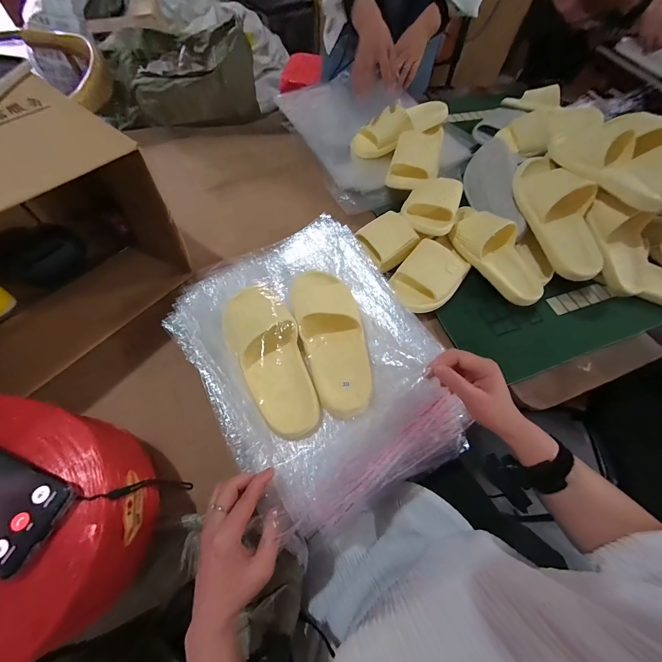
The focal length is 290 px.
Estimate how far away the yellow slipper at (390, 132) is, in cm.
72.1
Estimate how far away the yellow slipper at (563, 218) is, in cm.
56.3
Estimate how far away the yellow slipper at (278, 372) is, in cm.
42.8
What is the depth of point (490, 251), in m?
0.544
